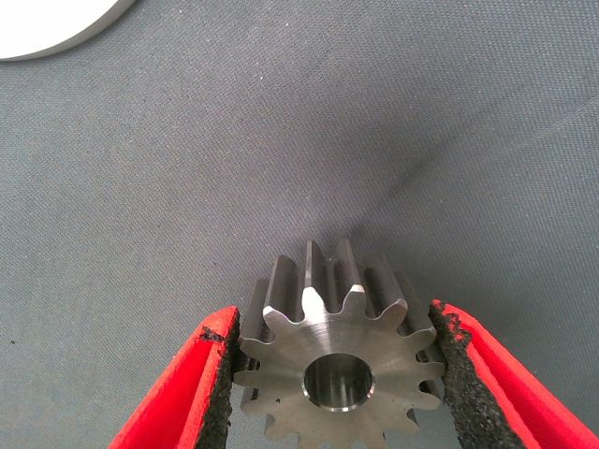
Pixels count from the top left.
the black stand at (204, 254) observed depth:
no black stand in view
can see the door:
N
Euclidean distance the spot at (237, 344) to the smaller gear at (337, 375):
2.5cm
